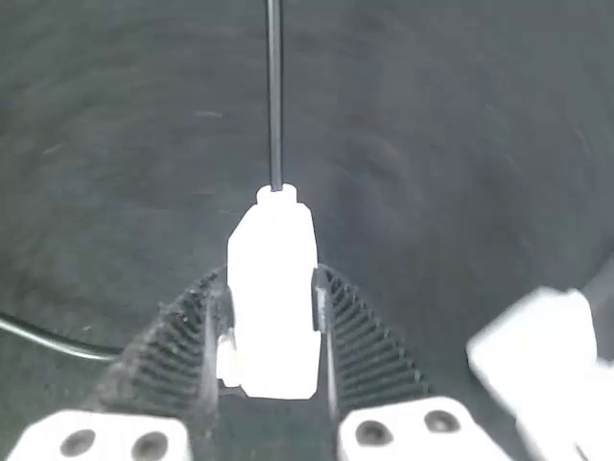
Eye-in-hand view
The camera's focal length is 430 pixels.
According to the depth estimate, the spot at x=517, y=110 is 18 centimeters from the camera.
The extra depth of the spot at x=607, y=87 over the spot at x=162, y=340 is 9 centimeters.
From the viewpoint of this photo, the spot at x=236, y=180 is 16 centimeters away.
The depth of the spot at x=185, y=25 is 15 centimeters.
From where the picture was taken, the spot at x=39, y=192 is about 15 centimeters away.
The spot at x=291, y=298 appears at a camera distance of 12 centimeters.
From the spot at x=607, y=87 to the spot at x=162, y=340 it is 20 centimeters.
